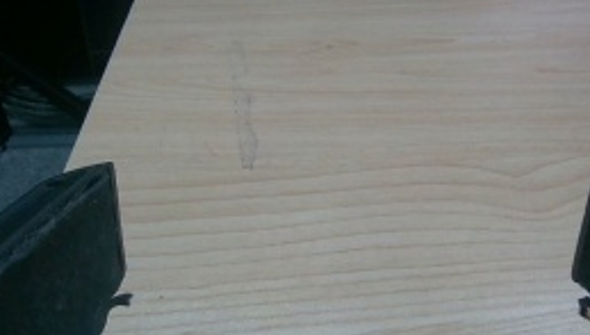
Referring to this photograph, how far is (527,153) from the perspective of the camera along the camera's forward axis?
0.788ft

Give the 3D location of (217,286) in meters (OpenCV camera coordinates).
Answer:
(-0.027, 0.041, 0.171)

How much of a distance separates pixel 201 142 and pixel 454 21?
257 mm

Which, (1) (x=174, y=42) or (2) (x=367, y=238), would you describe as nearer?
(2) (x=367, y=238)

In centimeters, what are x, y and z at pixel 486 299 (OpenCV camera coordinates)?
(6.5, 4.5, 16.6)

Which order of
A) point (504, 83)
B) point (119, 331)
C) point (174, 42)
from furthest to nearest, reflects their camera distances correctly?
point (174, 42)
point (504, 83)
point (119, 331)

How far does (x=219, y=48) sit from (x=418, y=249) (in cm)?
21.6

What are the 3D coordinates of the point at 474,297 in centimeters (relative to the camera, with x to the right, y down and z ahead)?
(6.2, 4.4, 16.7)

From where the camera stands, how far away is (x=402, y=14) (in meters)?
0.411

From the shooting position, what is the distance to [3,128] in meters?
1.072

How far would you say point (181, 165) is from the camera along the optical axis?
0.229 metres

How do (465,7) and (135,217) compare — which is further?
(465,7)

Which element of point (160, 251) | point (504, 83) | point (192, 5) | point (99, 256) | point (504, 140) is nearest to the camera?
point (99, 256)

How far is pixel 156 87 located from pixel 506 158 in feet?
0.646

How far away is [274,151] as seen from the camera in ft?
0.785

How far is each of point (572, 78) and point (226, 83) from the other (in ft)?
0.716

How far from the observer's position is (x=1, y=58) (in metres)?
1.006

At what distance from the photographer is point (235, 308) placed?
0.163 m

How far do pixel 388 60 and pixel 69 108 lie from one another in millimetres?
912

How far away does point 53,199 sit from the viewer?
0.075m

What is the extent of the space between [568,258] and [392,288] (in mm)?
70

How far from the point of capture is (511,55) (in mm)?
341
